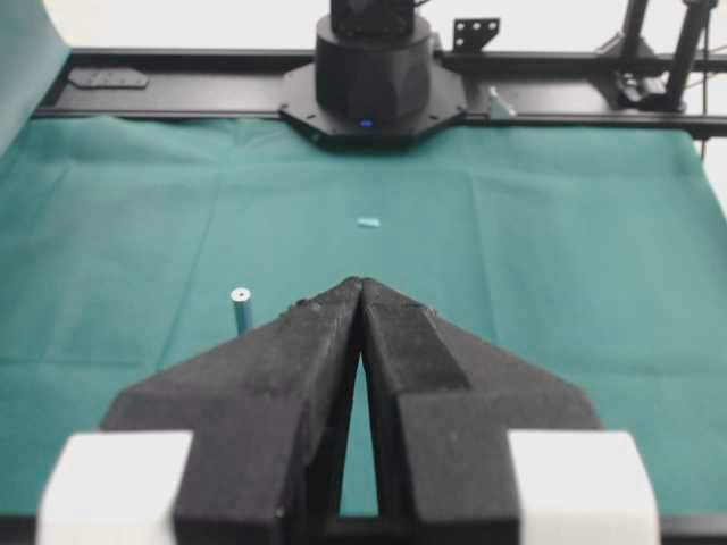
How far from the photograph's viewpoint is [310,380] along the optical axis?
0.071 m

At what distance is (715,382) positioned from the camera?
1.623 feet

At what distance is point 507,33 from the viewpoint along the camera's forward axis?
0.894m

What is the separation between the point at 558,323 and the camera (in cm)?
53.6

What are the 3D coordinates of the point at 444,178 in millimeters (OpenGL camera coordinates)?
(90, 85, -689)

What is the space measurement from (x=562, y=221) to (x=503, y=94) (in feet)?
0.847

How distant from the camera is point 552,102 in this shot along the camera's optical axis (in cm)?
82.8

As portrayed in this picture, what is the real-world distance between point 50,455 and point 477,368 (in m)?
0.420

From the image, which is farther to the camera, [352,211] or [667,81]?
[667,81]

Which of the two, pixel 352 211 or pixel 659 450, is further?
pixel 352 211

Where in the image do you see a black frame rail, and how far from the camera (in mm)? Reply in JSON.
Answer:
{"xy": [170, 97], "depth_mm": 811}

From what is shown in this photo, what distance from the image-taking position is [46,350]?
1.649ft

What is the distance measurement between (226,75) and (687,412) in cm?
63.0

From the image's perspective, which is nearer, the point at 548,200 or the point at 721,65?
the point at 548,200

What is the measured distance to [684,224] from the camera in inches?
25.22

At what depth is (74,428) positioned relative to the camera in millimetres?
449

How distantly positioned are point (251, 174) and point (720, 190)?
0.466m

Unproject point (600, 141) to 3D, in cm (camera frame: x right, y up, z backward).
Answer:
(26.0, 13.2, -75.0)
